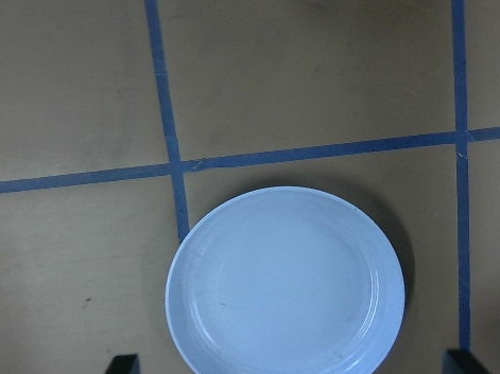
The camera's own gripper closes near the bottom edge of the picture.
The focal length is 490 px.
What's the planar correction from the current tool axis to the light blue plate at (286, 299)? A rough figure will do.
Right 1 inch, then down 3 inches.
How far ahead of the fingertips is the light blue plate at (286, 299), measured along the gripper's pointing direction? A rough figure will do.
Approximately 10 inches.
